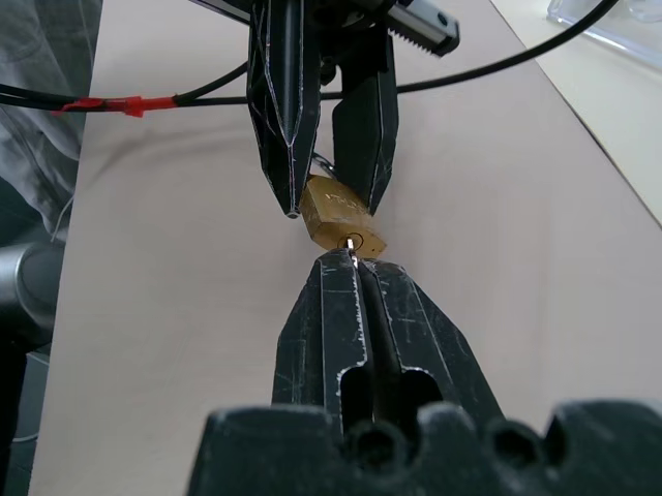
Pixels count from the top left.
(1) Is pixel column 188, row 134 less than 12 cm out from the lens?
A. Yes
B. No
Solution: B
(2) Is pixel column 190, row 131 less than 70 cm out from the lens?
A. No
B. Yes
Solution: B
(3) Is pixel column 560, row 195 less than 40 cm out from the lens?
A. No
B. Yes
Solution: B
(4) Is pixel column 551, row 306 less than 15 cm out from the lens?
A. Yes
B. No
Solution: B
(5) Is pixel column 543, row 299 less than 10 cm out from the lens?
A. No
B. Yes
Solution: A
(6) Is pixel column 220, row 435 less than 6 cm out from the lens?
A. Yes
B. No
Solution: A
(7) What is the distance between the camera and pixel column 317, row 110?
A. 7 cm
B. 13 cm
Solution: B
(8) Q: distance between pixel column 543, row 299 and pixel column 560, row 195?
A. 15 cm
B. 5 cm
C. 9 cm
Solution: C
